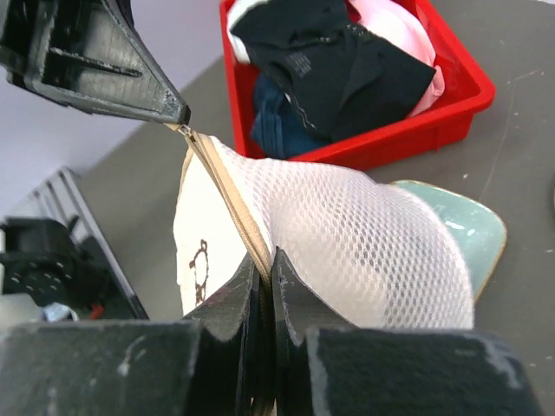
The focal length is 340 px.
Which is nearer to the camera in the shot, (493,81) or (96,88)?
(96,88)

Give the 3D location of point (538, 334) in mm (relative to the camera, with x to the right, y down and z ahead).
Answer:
(234, 111, 302)

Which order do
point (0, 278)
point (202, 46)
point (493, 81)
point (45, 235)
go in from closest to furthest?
point (0, 278) → point (45, 235) → point (493, 81) → point (202, 46)

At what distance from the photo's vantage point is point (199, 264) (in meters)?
0.185

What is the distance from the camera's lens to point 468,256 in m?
0.340

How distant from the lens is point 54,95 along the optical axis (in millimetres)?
190

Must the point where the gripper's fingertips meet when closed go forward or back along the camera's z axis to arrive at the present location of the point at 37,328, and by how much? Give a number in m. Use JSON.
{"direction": "back", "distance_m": 0.115}

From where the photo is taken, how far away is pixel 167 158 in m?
0.582

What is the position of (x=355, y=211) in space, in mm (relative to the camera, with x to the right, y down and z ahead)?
(43, 1, 187)

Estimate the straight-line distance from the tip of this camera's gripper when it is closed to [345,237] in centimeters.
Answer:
4.7

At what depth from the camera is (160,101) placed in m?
0.200

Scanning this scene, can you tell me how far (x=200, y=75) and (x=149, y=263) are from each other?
1.277ft

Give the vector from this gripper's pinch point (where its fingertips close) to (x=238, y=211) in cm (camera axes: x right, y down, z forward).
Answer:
(-1.2, -2.0, -0.9)

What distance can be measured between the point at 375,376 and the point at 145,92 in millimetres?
208

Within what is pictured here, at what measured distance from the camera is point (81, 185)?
0.628 m

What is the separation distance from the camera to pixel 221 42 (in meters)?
0.689

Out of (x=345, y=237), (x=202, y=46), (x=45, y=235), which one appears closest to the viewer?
(x=345, y=237)

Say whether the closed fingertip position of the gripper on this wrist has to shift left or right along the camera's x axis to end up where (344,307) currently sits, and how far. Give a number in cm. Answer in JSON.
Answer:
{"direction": "right", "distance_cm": 3.5}

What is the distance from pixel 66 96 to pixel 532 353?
408mm

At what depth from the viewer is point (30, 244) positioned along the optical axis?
0.377 m

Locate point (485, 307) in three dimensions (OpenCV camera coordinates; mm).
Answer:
(201, 93, 325)

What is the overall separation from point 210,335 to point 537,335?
0.373 meters

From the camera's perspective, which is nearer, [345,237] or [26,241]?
[345,237]

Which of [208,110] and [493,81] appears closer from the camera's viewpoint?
[493,81]

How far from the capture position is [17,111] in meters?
0.560

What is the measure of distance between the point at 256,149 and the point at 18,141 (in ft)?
1.478

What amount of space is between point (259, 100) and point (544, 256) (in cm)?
38.8
